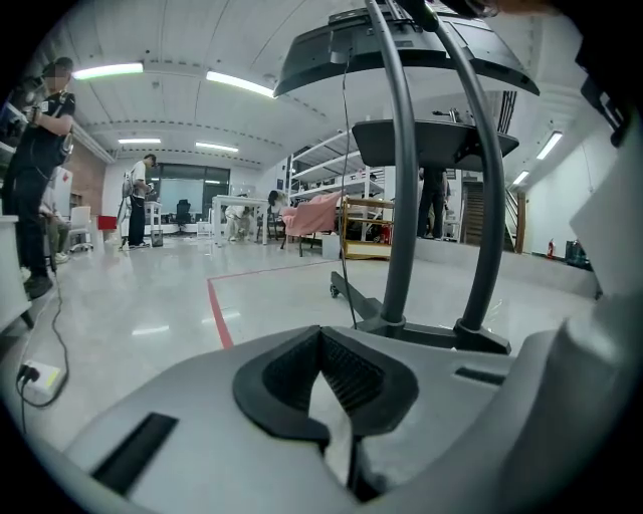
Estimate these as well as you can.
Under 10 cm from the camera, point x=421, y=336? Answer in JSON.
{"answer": false}
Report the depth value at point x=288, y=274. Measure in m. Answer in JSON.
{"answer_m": 1.040}
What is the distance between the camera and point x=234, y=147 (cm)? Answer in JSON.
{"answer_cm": 382.5}
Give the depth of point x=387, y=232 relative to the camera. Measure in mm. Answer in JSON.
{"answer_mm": 2016}
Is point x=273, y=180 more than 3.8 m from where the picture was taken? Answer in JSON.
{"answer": true}
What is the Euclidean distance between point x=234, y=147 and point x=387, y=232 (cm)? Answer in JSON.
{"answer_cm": 513.1}
